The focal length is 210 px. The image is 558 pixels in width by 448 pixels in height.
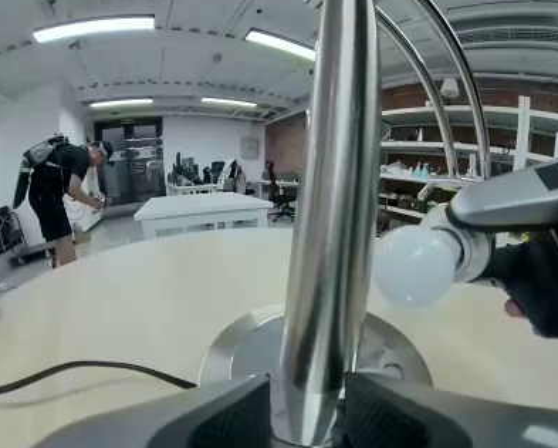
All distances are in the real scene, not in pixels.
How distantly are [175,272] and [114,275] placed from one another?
113mm

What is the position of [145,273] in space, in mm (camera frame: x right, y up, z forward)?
(-224, -74, 325)

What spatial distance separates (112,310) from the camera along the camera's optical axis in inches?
8.49

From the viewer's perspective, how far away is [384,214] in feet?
9.89

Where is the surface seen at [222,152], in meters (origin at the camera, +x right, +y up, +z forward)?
(-1.562, 1.974, 5.944)

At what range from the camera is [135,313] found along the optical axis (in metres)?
0.21

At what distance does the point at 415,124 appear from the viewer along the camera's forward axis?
2.78 m

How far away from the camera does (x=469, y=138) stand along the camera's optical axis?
2139 mm

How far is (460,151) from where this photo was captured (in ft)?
6.49

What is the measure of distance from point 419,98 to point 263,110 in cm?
396.4

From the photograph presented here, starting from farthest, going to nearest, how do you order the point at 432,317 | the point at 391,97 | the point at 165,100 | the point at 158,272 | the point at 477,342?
the point at 165,100 > the point at 391,97 > the point at 158,272 > the point at 432,317 > the point at 477,342

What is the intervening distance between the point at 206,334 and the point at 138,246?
386 mm

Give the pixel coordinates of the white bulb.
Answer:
(420, 266)

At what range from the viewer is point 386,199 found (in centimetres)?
294.7

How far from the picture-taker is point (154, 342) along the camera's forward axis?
170mm

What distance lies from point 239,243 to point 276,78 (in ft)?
15.80

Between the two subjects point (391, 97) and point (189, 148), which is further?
point (189, 148)

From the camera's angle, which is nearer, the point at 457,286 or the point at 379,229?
the point at 457,286

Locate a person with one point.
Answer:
(51, 191)
